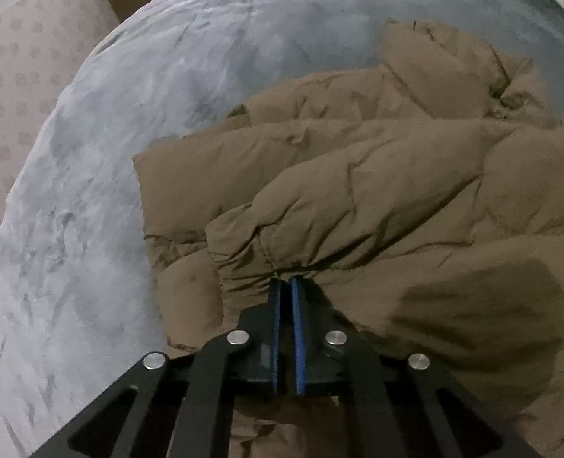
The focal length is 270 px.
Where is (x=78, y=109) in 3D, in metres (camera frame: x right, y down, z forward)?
(-0.259, -0.150, 0.237)

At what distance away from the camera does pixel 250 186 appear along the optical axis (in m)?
0.149

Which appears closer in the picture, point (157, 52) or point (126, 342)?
point (126, 342)

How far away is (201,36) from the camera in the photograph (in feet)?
0.831

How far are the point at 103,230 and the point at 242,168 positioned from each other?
11.1 centimetres

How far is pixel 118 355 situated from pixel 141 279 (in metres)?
0.050

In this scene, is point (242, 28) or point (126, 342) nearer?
point (126, 342)

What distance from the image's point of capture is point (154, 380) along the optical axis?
61 mm

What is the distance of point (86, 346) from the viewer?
0.127 metres

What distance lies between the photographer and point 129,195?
0.168 meters

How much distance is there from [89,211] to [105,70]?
252 millimetres

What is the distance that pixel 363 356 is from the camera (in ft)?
0.222

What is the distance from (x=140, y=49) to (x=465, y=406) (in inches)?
17.56

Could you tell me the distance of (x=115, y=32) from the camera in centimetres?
34.4

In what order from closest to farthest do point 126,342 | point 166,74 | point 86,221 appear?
point 126,342
point 86,221
point 166,74

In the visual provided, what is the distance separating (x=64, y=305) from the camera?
0.140 meters

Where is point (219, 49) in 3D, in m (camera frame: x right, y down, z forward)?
(-0.068, -0.193, 0.233)

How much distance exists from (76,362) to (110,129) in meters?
0.206

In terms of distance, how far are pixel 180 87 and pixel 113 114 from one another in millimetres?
81

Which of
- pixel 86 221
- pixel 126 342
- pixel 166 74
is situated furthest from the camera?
pixel 166 74

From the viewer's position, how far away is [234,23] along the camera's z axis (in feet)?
0.850

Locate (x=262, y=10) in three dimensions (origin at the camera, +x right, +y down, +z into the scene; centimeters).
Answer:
(-2.8, -29.7, 27.0)

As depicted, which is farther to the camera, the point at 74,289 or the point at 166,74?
the point at 166,74
